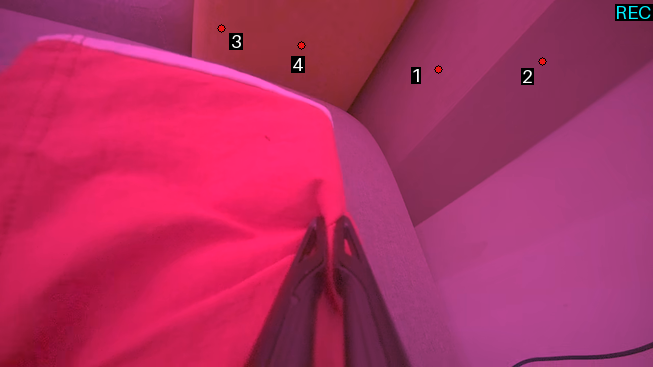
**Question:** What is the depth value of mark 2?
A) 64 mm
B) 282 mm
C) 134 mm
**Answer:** B

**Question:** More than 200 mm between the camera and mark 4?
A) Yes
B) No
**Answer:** A

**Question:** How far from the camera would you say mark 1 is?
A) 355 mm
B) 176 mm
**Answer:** A

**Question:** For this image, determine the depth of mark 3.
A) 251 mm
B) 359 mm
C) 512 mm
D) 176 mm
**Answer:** B

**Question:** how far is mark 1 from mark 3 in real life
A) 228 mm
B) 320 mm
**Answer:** B

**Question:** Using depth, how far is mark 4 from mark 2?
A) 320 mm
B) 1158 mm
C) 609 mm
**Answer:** A

